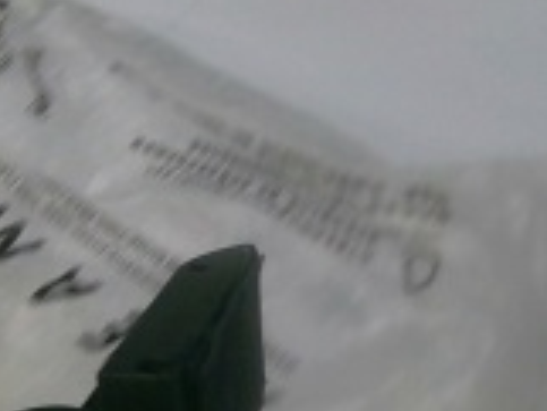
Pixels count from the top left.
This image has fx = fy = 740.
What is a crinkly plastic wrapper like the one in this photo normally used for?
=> Packaging and protecting items
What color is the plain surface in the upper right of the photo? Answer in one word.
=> White
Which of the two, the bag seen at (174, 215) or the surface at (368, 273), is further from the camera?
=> the bag seen at (174, 215)
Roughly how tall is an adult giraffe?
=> An adult giraffe usually stands about 4.5 to 5.5 meters tall.
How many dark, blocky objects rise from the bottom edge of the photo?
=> Just one
